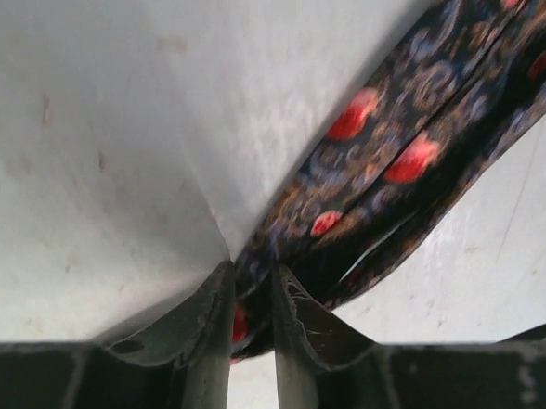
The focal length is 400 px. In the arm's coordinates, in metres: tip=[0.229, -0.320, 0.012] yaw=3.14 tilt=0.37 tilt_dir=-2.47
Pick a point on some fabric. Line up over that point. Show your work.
Fabric: at (492, 56)
Where the gripper would land: (246, 270)
Offset right in the image ≈ 0.074 m
Offset up in the image ≈ 0.073 m
Image right, in the arm's axes = (cos(yaw), sin(yaw)) = (cos(3.14), sin(3.14)) = (-1.000, 0.002)
Image up, in the arm's axes = (-sin(yaw), cos(yaw)) = (-0.002, -1.000)
Move = offset right × image right + offset up × image up = 0.074 × (-1.000, 0.002) + 0.073 × (-0.002, -1.000) = (-0.074, -0.073) m
New position = tip + move = (0.229, -0.320) + (-0.074, -0.073) = (0.155, -0.393) m
Distance to move = √((-0.074)² + (-0.073)²) = 0.104 m
Lined up to begin with (within 0.02 m)? 0.104 ≥ 0.02, so no
